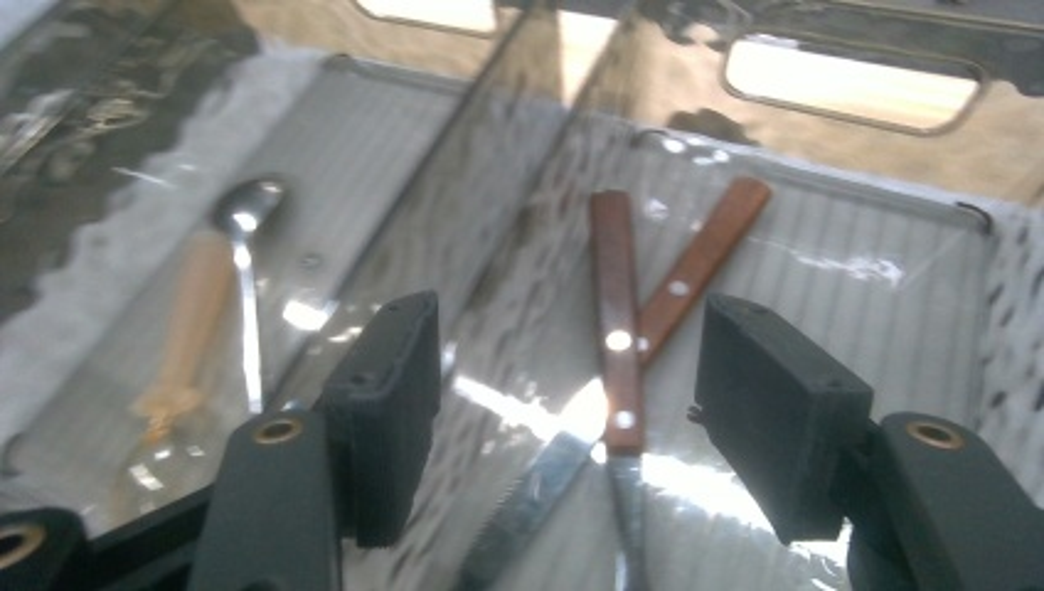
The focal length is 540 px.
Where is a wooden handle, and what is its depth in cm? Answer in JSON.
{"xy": [611, 203], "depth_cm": 20.5}
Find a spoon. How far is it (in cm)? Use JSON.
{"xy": [247, 203], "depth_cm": 24.4}
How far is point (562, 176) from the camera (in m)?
0.176
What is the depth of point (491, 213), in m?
0.219
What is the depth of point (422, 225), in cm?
17.3
